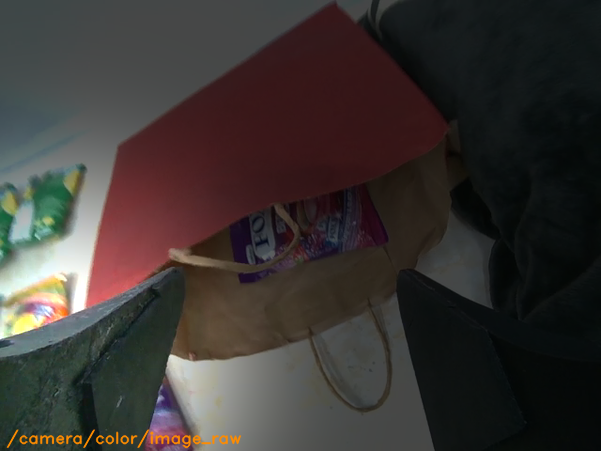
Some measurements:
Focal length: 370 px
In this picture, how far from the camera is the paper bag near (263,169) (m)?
0.299
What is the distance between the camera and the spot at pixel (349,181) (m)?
0.252
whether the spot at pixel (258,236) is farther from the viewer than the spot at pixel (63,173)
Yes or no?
No
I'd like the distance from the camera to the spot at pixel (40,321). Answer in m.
0.533
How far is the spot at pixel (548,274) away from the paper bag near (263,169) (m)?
0.217
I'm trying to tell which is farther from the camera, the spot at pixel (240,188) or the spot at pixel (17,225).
spot at pixel (17,225)
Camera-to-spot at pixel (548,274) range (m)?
0.240
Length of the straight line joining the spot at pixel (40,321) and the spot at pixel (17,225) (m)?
0.208
